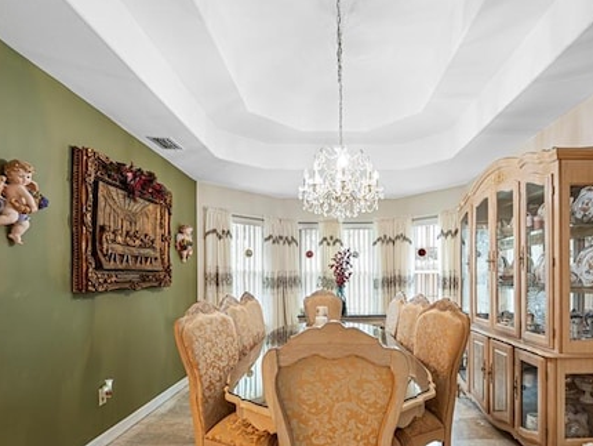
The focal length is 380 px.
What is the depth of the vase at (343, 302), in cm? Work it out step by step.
Edges: (339, 286), (345, 317)
True size ≈ 37.0 cm
Size in the image = √((345 − 339)² + (317 − 286)²) = 32 px
Distance from the camera = focal length × true size ÷ size in the image = 380 × 37.0 ÷ 32 = 439.4 cm
